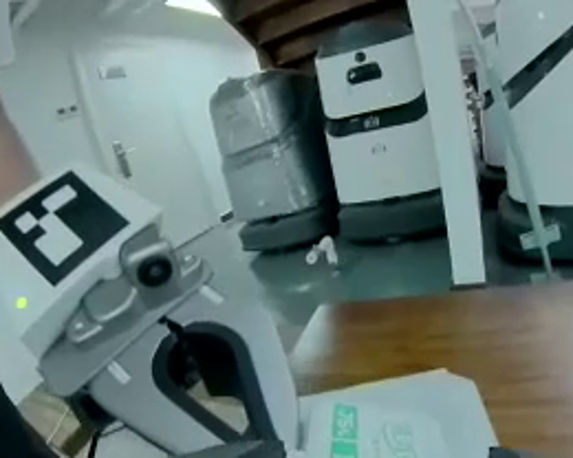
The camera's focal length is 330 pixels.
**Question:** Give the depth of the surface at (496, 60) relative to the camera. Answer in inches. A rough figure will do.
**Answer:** Roughly 39 inches from the viewpoint.

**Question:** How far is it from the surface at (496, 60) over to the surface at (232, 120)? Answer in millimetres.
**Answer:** About 1446 millimetres apart.

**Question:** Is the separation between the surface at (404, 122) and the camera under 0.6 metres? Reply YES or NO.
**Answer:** NO

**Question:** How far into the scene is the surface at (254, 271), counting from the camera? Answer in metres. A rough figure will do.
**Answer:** About 1.97 metres from the camera.

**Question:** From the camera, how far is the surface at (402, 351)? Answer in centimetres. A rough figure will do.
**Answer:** 26 centimetres.

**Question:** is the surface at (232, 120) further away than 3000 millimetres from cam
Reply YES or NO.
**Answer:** NO

